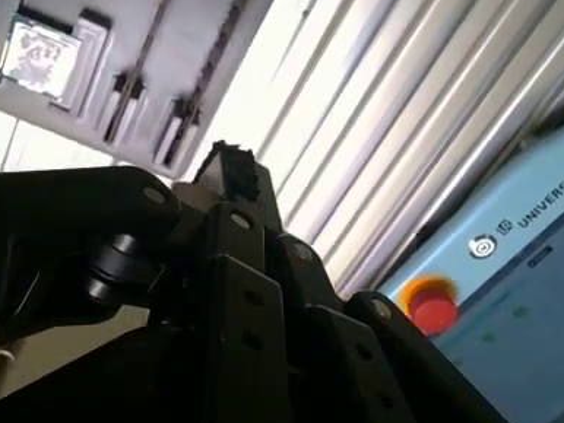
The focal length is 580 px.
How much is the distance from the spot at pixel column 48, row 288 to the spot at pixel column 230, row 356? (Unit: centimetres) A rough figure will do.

Around 4 centimetres, point to point.

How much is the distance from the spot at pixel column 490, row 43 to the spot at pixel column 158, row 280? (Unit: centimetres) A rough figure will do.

Around 30 centimetres, point to point.

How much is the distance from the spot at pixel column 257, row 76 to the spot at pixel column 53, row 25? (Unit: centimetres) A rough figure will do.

Around 12 centimetres, point to point.

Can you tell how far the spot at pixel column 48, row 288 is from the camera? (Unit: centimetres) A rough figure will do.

Looks like 9 centimetres.

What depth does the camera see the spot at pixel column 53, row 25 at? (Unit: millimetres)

It's roughly 300 millimetres from the lens.

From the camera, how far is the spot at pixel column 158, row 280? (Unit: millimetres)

About 106 millimetres from the camera.

